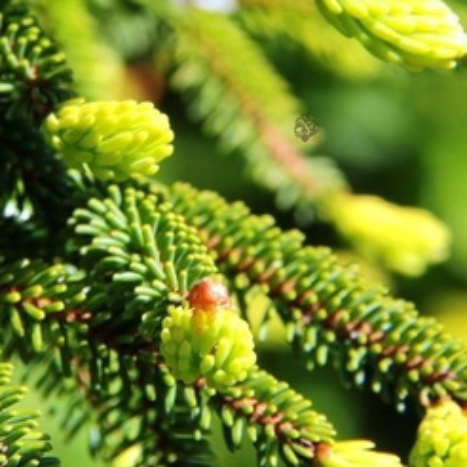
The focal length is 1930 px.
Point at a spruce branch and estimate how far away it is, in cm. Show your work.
Location: (333, 306)
Edges: (169, 192), (466, 397)
Size in the image = sqrt((466 - 169)^2 + (397 - 192)^2) = 361 px
Physical size ≈ 6.6 cm
Distance from the camera = focal length * physical size / size in the image = 1930 * 6.6 / 361 = 35.3 cm
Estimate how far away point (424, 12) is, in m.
0.329
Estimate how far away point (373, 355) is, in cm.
35.3
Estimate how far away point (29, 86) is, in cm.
35.5
